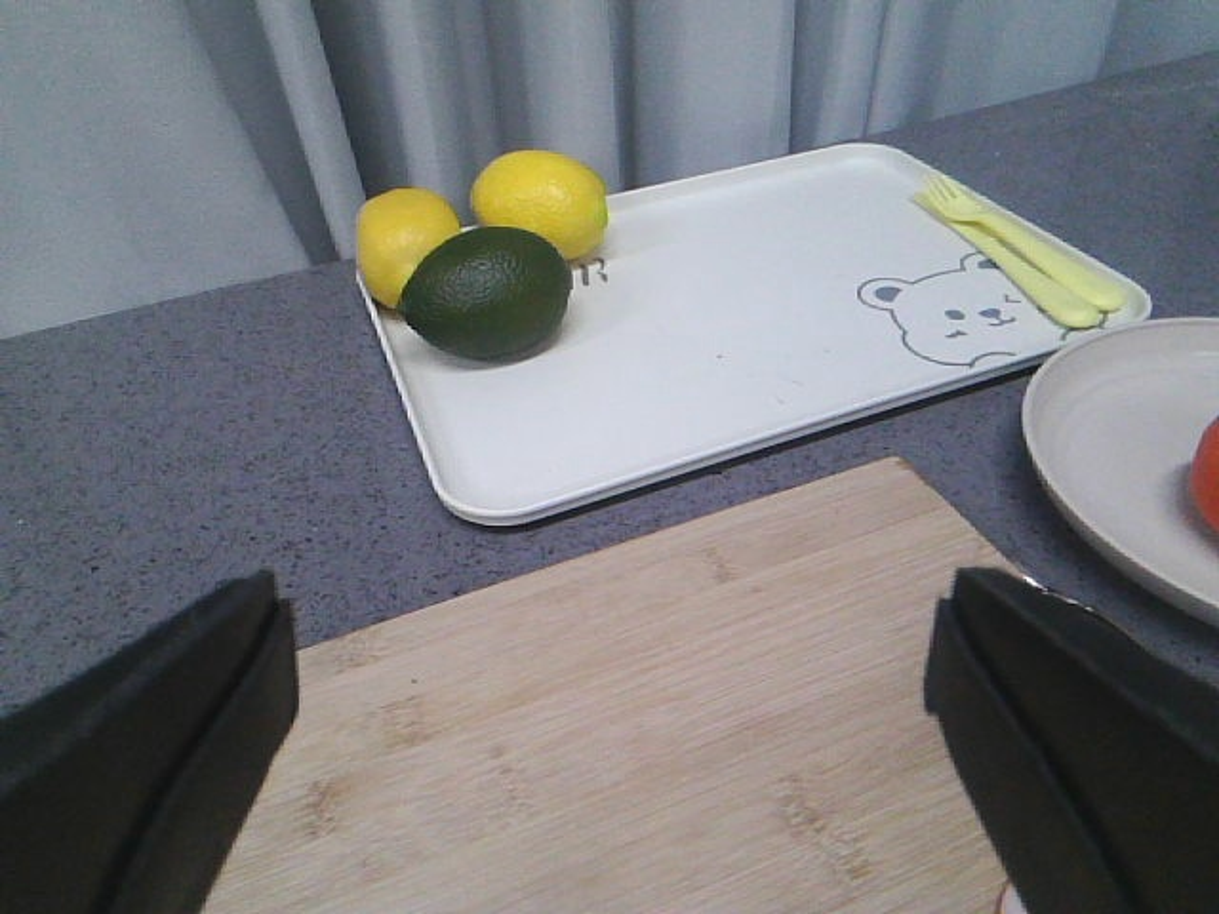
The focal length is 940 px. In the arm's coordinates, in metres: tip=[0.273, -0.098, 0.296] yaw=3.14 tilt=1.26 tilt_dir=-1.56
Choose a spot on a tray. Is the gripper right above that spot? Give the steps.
Tray: at (762, 324)
Going straight down, the gripper lands: below the picture
Gap right in the picture ≈ 0.082 m
Gap up in the picture ≈ 0.352 m
Picture right, in the arm's axes = (cos(yaw), sin(yaw)) = (cos(3.14), sin(3.14)) = (-1.000, 0.002)
Picture up, in the arm's axes = (-sin(yaw), cos(yaw)) = (-0.002, -1.000)
Move = gap right × picture right + gap up × picture up = 0.082 × (-1.000, 0.002) + 0.352 × (-0.002, -1.000) = (-0.083, -0.352) m
New position = tip + move = (0.273, -0.098) + (-0.083, -0.352) = (0.190, -0.450) m
Distance to move = √((-0.083)² + (-0.352)²) = 0.362 m
Lined up (within 0.02 m)? 0.362 ≥ 0.02, so no
